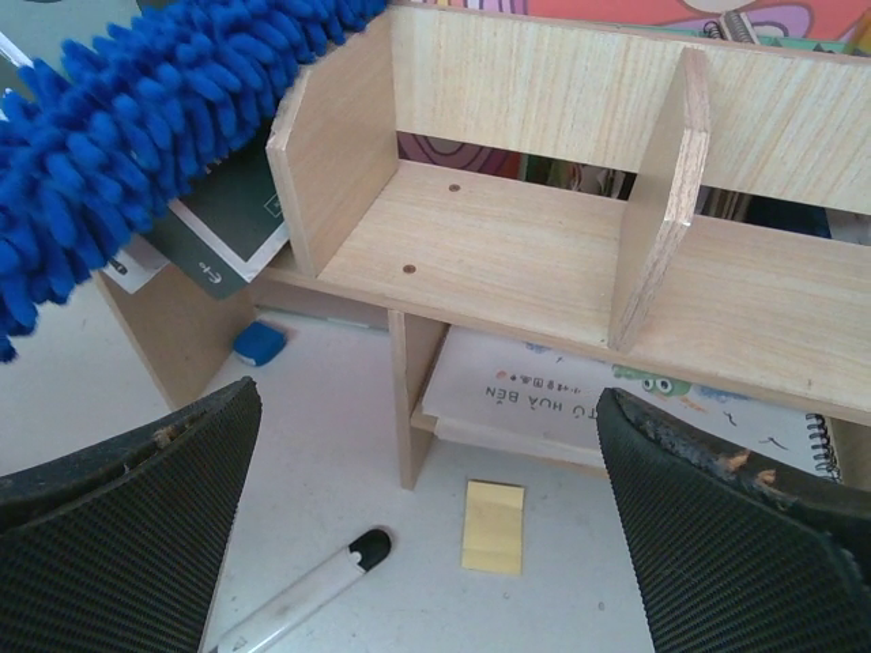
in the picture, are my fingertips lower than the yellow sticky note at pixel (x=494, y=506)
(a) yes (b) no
b
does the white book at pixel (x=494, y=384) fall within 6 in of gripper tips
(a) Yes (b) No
b
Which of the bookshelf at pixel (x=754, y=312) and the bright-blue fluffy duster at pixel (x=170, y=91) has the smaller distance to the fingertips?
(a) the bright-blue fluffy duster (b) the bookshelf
a
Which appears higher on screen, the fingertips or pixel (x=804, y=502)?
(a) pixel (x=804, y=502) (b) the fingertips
b
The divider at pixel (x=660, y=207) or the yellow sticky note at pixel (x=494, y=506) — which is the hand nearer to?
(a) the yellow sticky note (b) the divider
b
